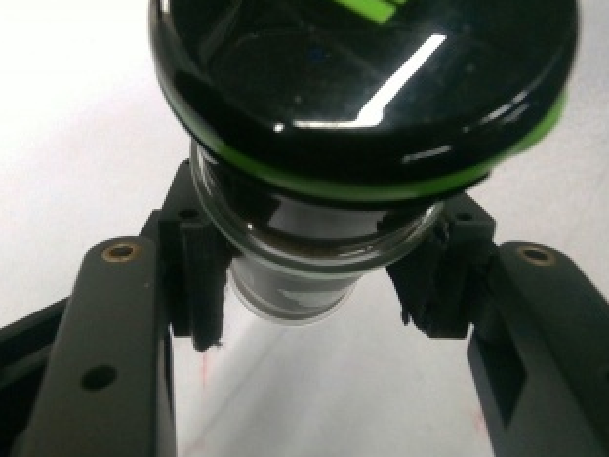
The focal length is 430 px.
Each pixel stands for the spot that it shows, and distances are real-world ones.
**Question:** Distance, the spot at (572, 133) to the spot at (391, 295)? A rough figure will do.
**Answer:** 162mm

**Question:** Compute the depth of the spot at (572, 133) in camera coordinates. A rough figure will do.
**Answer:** 268mm

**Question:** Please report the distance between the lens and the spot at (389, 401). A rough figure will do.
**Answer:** 191mm

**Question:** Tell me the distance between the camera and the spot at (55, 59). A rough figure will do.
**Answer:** 234mm

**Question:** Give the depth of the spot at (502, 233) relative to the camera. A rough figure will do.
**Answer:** 233mm

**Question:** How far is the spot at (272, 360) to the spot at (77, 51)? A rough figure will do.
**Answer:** 207mm

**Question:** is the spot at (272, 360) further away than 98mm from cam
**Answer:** yep

